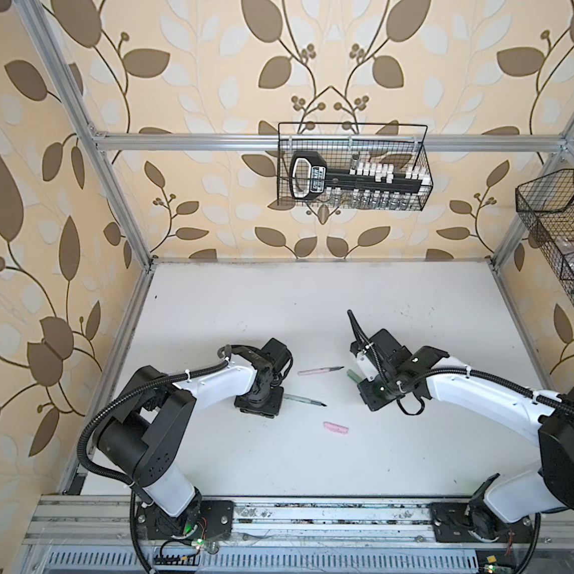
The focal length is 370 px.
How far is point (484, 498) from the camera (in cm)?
64.2
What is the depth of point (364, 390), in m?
0.773
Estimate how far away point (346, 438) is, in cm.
87.0
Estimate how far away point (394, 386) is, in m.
0.640
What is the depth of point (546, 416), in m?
0.457
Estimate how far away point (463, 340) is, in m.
1.021
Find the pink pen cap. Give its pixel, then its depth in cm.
(327, 426), 87.7 cm
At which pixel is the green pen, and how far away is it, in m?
(302, 400), 0.913 m
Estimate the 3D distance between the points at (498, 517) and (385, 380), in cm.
29.2
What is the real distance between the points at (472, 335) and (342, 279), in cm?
43.2
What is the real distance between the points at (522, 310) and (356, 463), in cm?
71.9
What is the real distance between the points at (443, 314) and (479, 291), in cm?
16.3
